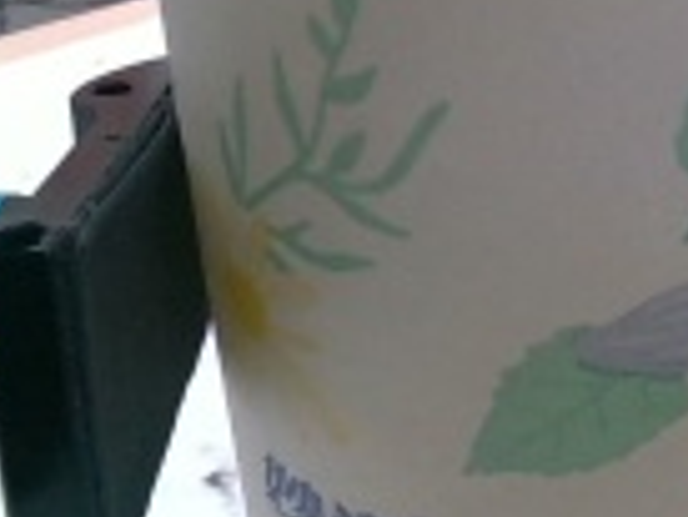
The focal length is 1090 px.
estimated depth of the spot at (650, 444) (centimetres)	8
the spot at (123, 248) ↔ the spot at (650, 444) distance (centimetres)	4
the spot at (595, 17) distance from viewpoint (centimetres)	6
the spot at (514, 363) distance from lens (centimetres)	7
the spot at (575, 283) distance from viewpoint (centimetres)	7
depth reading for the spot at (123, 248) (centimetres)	8
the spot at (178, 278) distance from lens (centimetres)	9
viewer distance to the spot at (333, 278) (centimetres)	7
